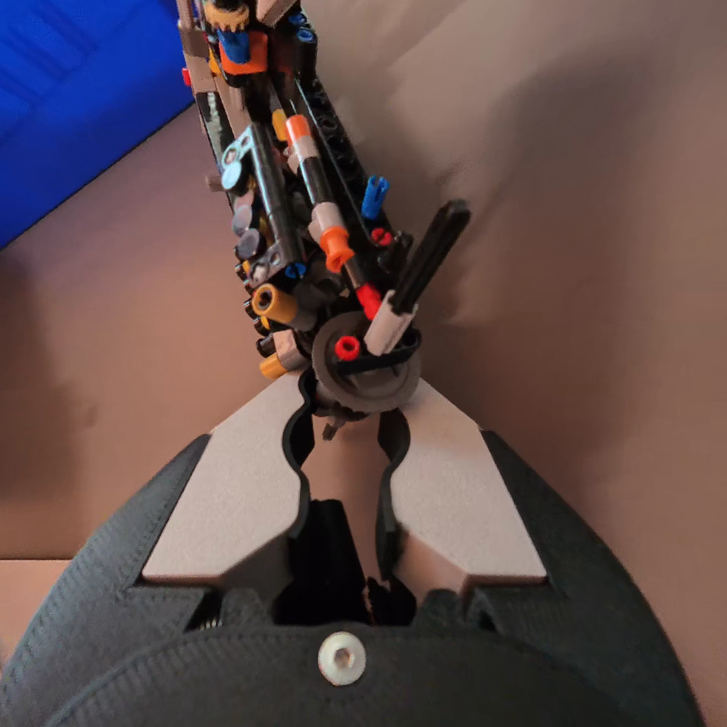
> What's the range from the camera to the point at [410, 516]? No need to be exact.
7 cm.
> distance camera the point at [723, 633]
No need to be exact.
11 cm.
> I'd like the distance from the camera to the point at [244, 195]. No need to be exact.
11 cm.
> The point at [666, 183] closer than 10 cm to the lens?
No.
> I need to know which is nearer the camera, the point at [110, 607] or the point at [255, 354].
The point at [110, 607].
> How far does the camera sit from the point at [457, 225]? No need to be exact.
7 cm.
